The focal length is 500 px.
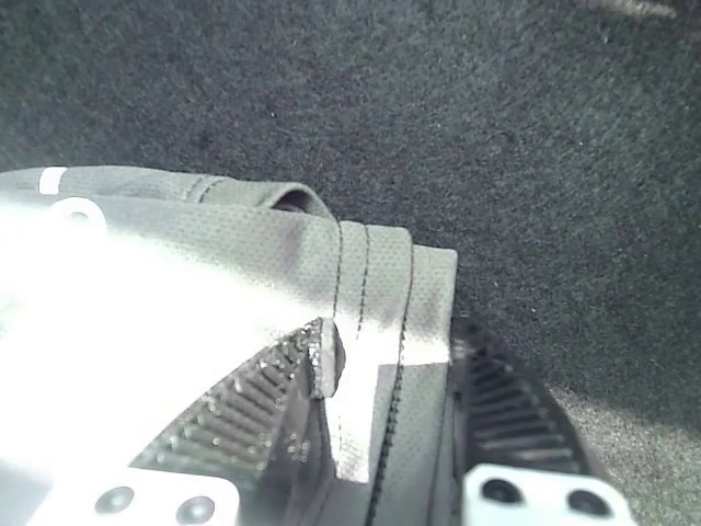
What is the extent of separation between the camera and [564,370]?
0.144 metres

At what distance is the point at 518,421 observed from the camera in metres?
0.092

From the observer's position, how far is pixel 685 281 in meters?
0.135

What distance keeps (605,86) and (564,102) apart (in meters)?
0.010

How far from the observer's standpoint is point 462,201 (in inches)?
5.39

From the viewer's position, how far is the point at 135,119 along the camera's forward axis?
0.467ft

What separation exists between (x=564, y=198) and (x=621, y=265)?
0.080 ft

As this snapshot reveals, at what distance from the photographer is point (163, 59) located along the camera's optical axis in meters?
0.138

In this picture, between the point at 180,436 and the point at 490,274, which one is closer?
the point at 180,436

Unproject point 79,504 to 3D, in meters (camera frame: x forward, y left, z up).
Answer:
(0.071, 0.038, -0.036)

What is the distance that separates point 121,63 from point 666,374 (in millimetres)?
176

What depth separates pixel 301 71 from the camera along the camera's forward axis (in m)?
0.135

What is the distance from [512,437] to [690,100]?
0.100 metres

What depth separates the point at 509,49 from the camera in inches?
5.07

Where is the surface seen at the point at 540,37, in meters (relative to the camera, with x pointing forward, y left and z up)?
(0.127, -0.050, 0.056)

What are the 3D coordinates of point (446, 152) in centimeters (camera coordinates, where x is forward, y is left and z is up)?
(13.5, -2.7, 2.8)

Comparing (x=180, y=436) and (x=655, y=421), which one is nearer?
(x=180, y=436)

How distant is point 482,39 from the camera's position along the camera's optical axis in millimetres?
129

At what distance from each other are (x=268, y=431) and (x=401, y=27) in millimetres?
104

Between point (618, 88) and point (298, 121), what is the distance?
0.274 ft
